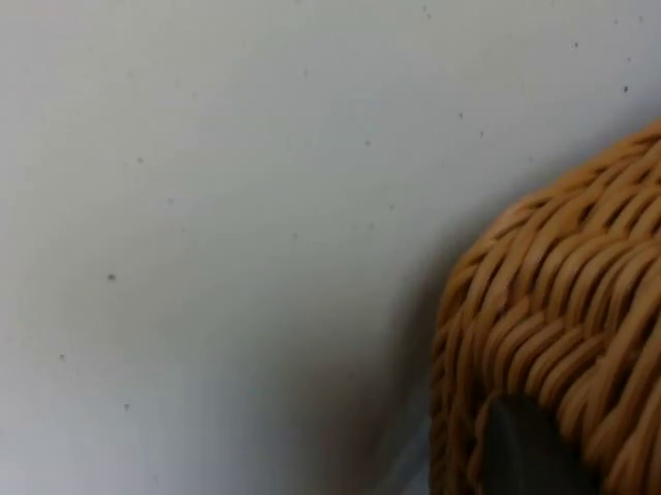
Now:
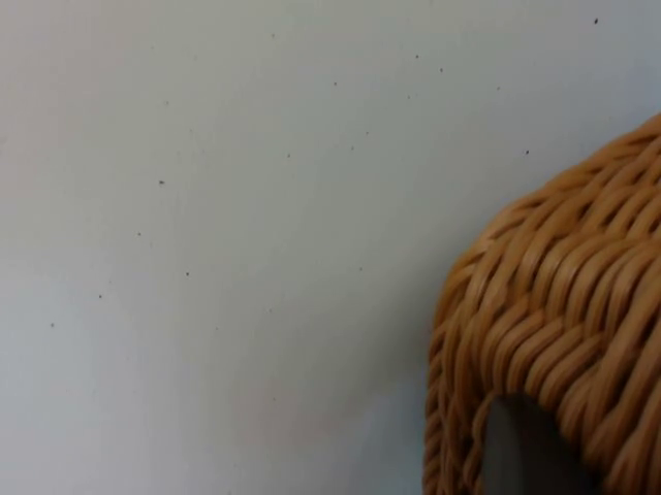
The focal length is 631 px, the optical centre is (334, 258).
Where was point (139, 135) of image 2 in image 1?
[96, 208]
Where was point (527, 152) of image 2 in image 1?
hidden
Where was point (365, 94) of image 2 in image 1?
[405, 162]
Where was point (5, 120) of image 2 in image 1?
out of view
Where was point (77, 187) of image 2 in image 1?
out of view
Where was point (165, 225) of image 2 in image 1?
[115, 344]
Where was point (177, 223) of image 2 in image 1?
[133, 340]
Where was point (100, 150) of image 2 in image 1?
[26, 229]
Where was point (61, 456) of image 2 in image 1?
out of view
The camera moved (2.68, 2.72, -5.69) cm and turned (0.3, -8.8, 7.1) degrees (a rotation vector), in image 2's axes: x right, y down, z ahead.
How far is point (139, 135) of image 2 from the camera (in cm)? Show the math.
In image 1: (96, 208)
Lens distortion: small
Without the rotation = (96, 208) rotated by (-0.3, 8.8, -7.1) degrees = (197, 236)
Shift in y = 236 − 135 = 101 px
Pixels from centre = 236 − 258 = -22 px
Depth = (focal length × move down − pixels from centre × move ahead) / shift = (631 × 2.72 − (-22) × (-5.69)) / 101 = (1716.32 − 125.18) / 101 = 1591.14 / 101 = 15.8 cm
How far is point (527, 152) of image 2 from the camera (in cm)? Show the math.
In image 1: hidden, so can't triangulate
Depth ≈ 26.4 cm
